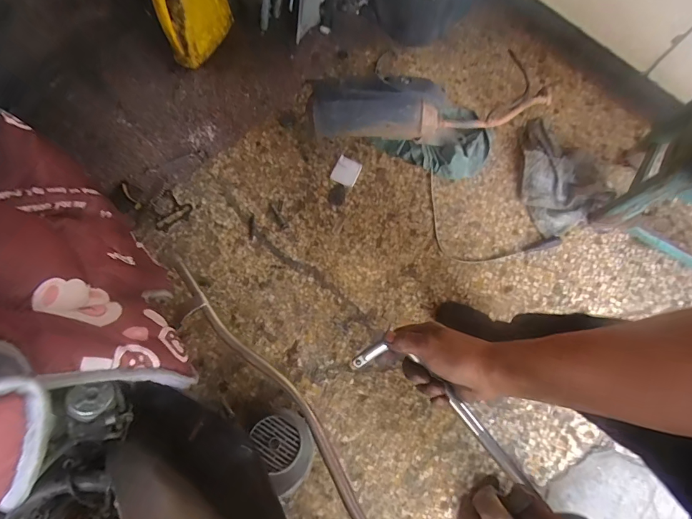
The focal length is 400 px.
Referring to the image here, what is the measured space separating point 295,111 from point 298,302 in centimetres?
57.7

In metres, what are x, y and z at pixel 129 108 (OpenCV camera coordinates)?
(-0.637, -0.444, 1.176)

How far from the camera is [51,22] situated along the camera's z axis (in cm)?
119.8

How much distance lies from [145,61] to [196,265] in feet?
2.160

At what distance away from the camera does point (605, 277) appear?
1015 millimetres

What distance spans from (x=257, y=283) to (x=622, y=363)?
0.838 metres

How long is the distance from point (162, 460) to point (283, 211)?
2.218 ft

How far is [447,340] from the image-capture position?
1.357ft

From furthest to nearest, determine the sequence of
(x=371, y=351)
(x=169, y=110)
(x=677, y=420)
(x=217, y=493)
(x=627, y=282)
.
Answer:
(x=169, y=110) > (x=627, y=282) > (x=217, y=493) > (x=371, y=351) > (x=677, y=420)

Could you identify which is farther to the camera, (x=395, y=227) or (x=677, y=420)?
(x=395, y=227)

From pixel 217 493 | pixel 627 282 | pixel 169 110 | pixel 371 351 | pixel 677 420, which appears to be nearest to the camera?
pixel 677 420

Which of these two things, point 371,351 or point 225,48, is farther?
point 225,48

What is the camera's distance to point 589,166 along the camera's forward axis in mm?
1086

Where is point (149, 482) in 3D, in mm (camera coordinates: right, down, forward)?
(-235, 267, 478)

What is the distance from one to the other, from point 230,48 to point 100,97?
412 mm

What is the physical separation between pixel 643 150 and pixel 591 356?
39.23 inches

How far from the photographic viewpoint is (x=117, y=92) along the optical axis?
1188mm

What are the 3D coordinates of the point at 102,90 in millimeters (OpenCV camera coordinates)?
(-724, -503, 1186)

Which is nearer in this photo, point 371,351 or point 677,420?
point 677,420

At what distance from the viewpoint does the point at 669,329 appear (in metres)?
0.309

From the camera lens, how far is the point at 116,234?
70.4 centimetres

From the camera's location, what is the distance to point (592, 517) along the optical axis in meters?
0.868

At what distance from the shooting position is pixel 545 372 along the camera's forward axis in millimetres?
363
